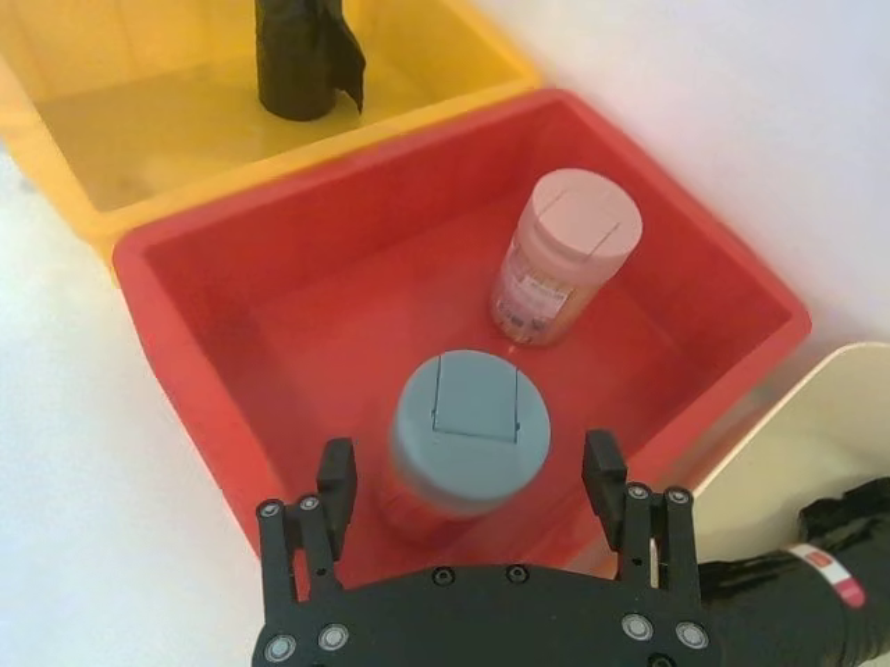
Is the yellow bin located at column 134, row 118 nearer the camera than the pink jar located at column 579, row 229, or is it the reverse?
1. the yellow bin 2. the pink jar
2
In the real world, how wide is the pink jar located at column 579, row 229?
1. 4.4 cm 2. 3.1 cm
1
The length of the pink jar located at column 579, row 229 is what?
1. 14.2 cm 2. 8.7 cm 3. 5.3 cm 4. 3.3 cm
2
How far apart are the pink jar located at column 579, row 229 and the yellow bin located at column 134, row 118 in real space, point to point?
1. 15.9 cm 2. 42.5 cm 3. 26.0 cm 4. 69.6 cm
3
